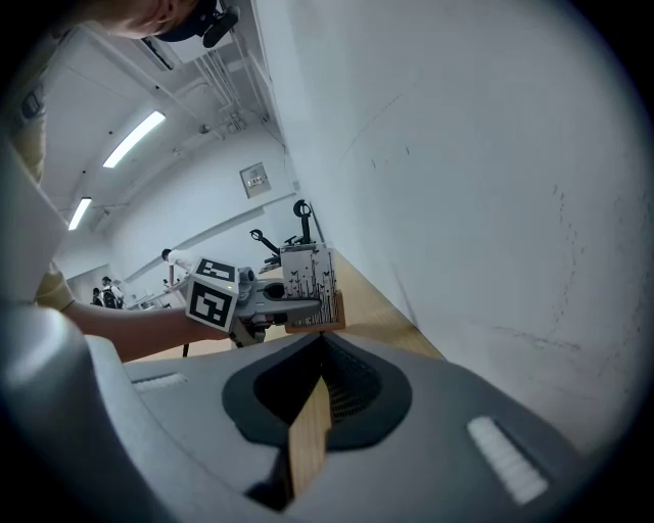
**Is the small wall plaque at 253,180 more distant from the camera than 40 in? True or false?**
true

**Which is nearest the camera out of point 455,306 and the marker cube at 214,297?**
point 455,306

**Need the farther of point 417,241 and point 358,330 from the camera.**
point 358,330

